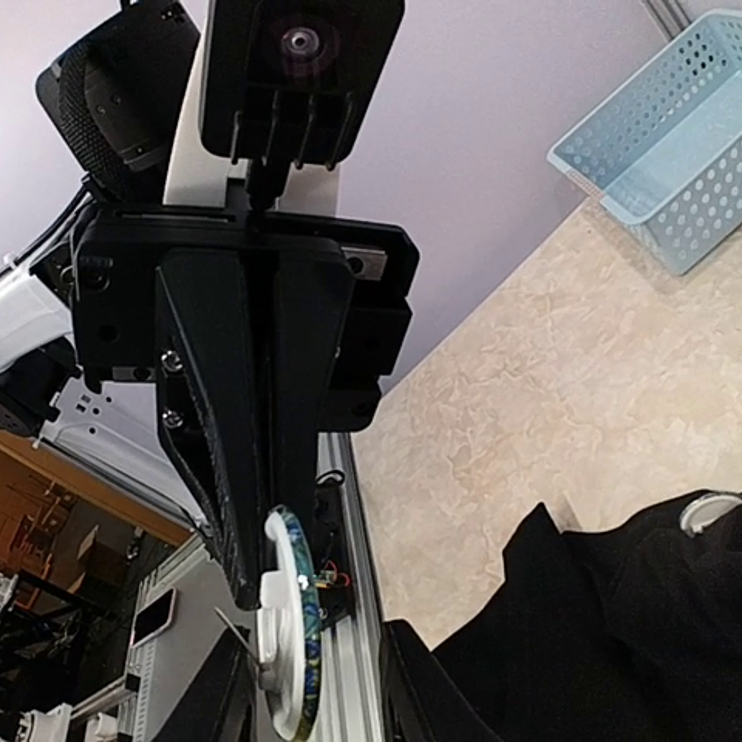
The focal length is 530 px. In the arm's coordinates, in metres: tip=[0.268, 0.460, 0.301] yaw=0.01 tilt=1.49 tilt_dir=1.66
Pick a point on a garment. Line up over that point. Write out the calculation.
Garment: pixel (619, 634)
Spot straight below the gripper: (311, 642)
Gap right in the image ≈ 0.011 m
Gap up in the image ≈ 0.077 m
Image right, in the arm's axes = (cos(yaw), sin(yaw)) = (cos(0.01), sin(0.01)) = (1.000, 0.010)
Image up, in the arm's axes = (-sin(yaw), cos(yaw)) = (-0.010, 1.000)
Move = gap right · image right + gap up · image up = 0.011 · (1.000, 0.010) + 0.077 · (-0.010, 1.000) = (0.010, 0.077) m
Target = tip + move = (0.268, 0.460) + (0.010, 0.077) = (0.278, 0.537) m
Distance to move = √(0.010² + 0.077²) = 0.078 m
Lined up before moving (within 0.02 m)? 0.078 ≥ 0.02, so no
